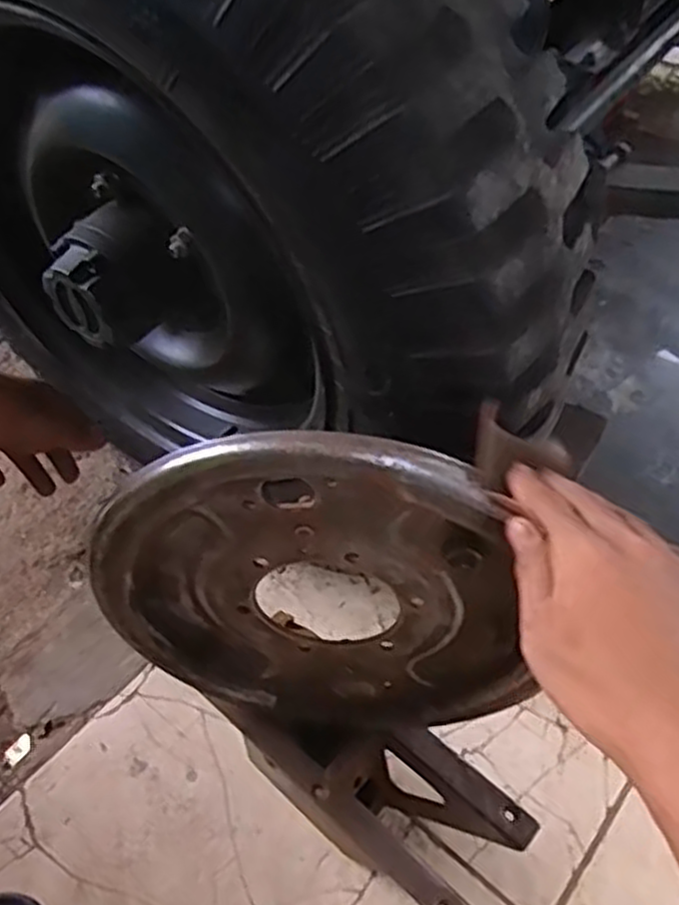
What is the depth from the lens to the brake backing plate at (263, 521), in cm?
49.7
